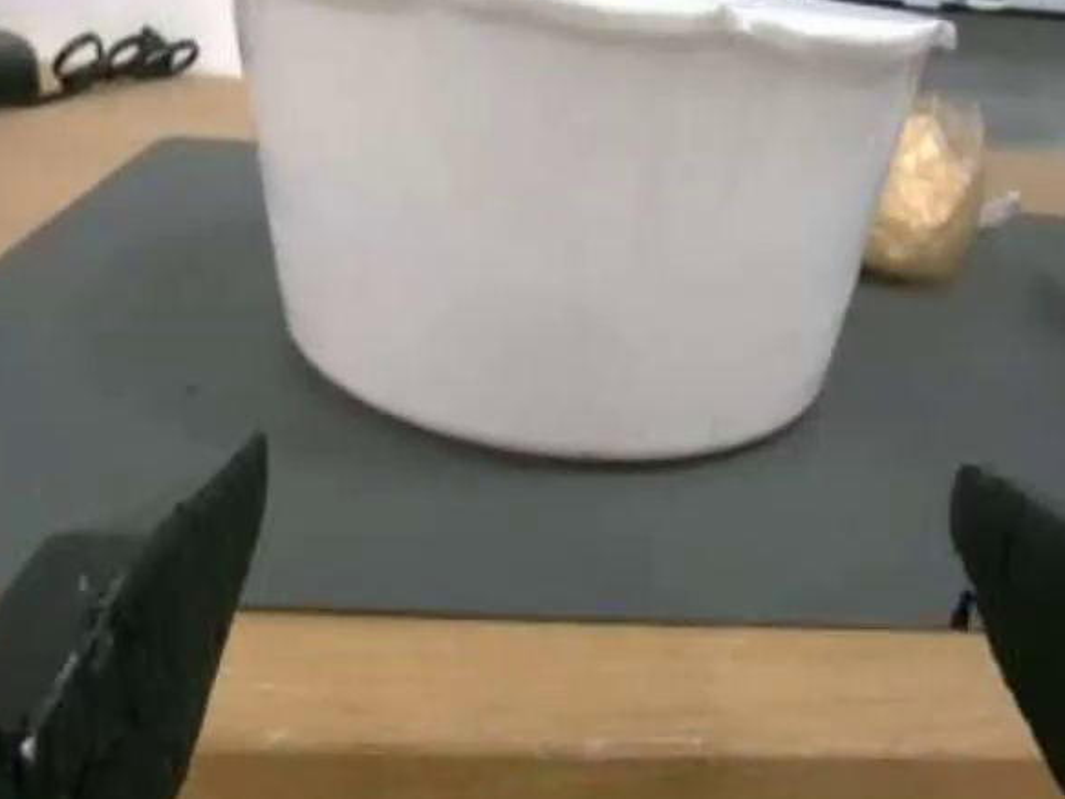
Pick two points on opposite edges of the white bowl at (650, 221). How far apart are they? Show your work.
True size ≈ 18.4 cm
Edge pixels: (261, 166), (861, 251)
Size in the image = √((861 − 261)² + (251 − 166)²) = 606 px
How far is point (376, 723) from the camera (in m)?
0.186
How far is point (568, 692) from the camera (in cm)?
19.9
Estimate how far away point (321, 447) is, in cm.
26.5
